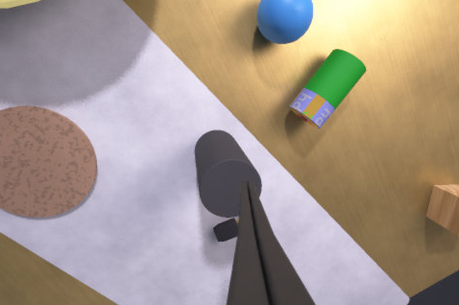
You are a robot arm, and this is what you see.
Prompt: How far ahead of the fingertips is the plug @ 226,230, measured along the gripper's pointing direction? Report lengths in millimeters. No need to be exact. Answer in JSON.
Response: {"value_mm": 95}

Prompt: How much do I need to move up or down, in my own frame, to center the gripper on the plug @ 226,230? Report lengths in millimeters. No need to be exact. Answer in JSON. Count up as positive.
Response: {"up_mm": -114}

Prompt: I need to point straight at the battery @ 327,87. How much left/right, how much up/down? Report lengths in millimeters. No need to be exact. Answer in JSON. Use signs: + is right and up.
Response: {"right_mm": 74, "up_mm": 26}

